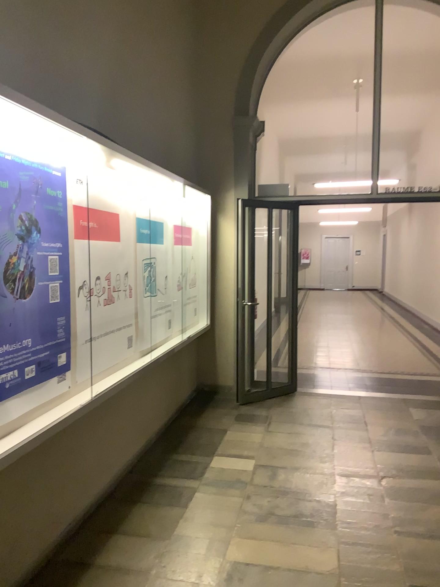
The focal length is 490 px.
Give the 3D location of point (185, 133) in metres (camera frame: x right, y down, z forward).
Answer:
(-0.31, -1.44, 4.55)

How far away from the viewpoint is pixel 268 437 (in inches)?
159

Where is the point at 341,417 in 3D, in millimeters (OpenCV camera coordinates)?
(1131, 1203, 4496)

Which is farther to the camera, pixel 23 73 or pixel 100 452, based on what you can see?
pixel 100 452

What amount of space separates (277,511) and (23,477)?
1500 mm

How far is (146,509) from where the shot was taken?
2.94 metres

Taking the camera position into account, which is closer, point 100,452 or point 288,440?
point 100,452

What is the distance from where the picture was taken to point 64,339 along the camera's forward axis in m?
2.50

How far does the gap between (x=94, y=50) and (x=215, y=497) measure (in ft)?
9.27

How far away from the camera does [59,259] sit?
246 centimetres

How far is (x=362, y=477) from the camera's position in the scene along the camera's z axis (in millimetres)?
3346

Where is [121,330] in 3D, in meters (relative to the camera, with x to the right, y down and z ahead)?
(-0.66, 0.29, 3.28)

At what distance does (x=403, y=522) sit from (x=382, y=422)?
63.7 inches

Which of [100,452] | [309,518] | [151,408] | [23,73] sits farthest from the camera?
[151,408]

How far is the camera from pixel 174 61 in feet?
14.0

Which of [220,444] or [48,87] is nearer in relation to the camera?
[48,87]

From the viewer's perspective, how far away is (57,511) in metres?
2.56

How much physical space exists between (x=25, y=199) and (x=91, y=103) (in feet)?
3.20

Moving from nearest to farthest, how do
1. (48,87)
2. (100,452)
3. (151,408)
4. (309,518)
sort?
(48,87)
(309,518)
(100,452)
(151,408)

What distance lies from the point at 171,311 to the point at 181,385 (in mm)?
843

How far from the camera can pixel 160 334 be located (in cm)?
401

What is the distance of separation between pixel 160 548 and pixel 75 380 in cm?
99

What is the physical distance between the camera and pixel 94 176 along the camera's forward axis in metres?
2.79
